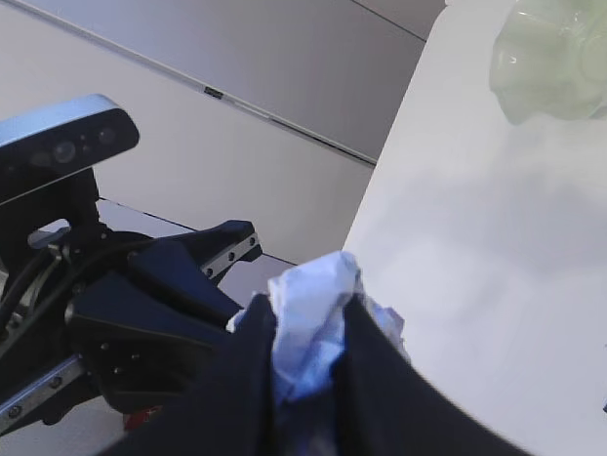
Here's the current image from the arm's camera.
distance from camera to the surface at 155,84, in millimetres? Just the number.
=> 1273
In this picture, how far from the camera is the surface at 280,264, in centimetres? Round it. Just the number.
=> 156
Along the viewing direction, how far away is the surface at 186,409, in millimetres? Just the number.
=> 73
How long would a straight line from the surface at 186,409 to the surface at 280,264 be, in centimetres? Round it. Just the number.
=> 149
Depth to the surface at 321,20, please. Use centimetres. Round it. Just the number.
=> 140
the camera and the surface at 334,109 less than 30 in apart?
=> no
